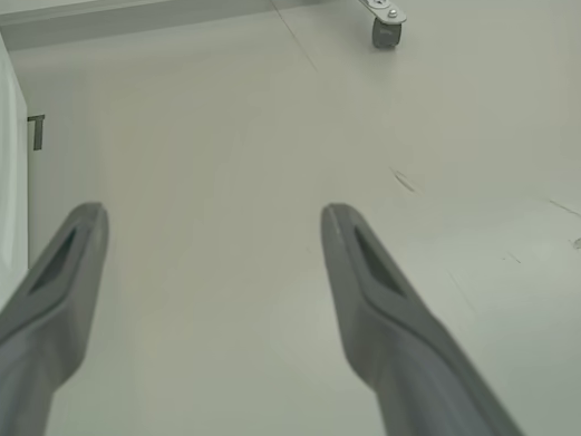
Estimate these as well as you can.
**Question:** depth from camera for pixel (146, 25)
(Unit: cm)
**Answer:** 91.3cm

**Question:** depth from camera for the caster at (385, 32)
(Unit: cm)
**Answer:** 86.9cm

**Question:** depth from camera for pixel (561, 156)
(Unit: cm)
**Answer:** 73.3cm

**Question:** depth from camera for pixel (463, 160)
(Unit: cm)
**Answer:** 72.2cm

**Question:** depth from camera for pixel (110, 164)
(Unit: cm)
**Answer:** 67.9cm

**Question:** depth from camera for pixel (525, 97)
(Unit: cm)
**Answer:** 81.3cm

